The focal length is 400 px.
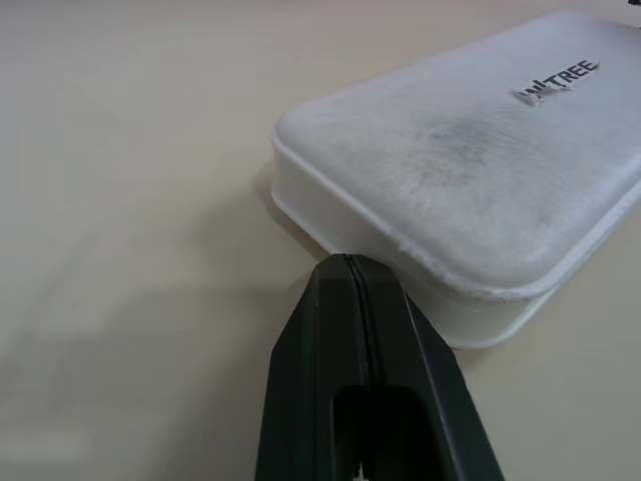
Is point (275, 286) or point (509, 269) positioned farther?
point (275, 286)

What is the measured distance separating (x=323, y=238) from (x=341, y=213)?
0.01 meters

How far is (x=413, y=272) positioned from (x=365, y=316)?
0.82 inches

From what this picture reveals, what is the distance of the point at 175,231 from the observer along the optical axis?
118 mm

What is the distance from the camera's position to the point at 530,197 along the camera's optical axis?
3.59 inches

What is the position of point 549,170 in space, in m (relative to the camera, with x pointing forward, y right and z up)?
(0.099, 0.058, 0.018)

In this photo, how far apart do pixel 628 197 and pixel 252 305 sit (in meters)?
0.10

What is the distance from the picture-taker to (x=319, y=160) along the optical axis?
0.323 ft

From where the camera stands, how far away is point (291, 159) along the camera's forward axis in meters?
0.10

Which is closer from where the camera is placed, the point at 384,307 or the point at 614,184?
the point at 384,307

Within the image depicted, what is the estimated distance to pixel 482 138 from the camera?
10.5 centimetres

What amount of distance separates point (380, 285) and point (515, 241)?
0.101 feet

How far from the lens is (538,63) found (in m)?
0.14

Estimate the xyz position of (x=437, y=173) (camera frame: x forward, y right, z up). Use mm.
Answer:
(94, 28, 16)

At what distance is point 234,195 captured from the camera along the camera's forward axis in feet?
0.43

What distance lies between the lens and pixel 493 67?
13.8 centimetres

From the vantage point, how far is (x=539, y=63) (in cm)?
14.3

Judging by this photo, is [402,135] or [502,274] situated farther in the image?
[402,135]

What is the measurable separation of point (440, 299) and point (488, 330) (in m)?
0.02

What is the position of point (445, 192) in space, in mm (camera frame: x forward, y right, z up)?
(90, 28, 11)

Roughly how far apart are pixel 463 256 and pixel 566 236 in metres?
0.03
